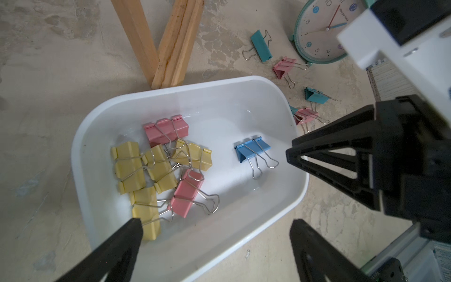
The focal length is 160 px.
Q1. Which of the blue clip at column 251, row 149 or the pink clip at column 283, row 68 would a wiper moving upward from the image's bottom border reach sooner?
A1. The blue clip

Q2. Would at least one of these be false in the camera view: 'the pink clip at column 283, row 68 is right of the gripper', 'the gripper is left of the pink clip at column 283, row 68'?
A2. No

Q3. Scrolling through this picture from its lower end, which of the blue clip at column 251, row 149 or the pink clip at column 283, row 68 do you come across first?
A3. The blue clip

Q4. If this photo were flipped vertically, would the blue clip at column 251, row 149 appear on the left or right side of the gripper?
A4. Right

